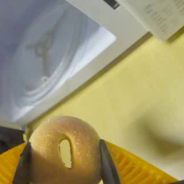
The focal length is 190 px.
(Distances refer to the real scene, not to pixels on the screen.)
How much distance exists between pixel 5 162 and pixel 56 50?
0.793ft

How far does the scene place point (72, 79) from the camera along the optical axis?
284 mm

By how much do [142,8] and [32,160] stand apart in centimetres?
18.4

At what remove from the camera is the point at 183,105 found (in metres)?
0.197

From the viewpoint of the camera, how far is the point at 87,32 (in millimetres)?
274

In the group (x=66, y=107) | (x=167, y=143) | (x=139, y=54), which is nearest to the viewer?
(x=167, y=143)

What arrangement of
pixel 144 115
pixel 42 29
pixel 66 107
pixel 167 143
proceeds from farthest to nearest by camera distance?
pixel 42 29 → pixel 66 107 → pixel 144 115 → pixel 167 143

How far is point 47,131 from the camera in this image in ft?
0.461

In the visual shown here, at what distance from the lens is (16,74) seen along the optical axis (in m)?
0.360

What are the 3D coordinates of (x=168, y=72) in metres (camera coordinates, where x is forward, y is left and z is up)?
(0.222, -0.099, 0.025)

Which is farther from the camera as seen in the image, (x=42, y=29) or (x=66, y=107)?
(x=42, y=29)

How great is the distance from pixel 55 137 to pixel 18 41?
14.17 inches

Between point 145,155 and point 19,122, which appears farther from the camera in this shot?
point 19,122

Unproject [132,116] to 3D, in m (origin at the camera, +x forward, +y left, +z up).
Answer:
(0.235, -0.053, -0.037)

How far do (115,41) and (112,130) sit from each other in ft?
0.440

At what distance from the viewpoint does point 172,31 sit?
0.207m

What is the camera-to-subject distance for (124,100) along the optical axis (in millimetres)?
250

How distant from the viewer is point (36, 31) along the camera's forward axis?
0.374 m

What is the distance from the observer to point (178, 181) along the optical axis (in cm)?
7.8

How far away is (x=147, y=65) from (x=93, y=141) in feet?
0.499

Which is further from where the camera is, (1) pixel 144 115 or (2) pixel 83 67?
(2) pixel 83 67

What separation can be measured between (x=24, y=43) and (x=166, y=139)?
14.15 inches

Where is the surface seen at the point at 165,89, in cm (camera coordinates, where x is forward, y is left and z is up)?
(21.8, -9.2, 0.2)
